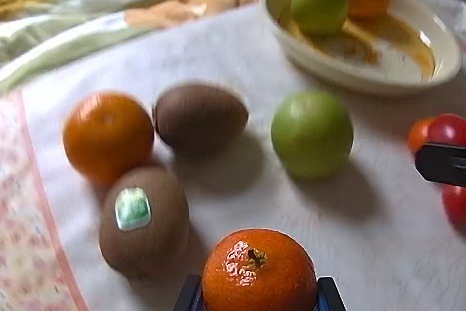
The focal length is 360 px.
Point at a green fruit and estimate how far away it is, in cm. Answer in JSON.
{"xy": [312, 128], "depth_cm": 20.0}
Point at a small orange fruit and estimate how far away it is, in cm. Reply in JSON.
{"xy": [260, 282], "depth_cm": 10.0}
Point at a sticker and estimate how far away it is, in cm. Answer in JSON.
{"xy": [133, 210], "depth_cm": 16.7}
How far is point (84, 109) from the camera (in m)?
0.19
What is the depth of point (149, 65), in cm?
27.7
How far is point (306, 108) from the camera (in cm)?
20.4
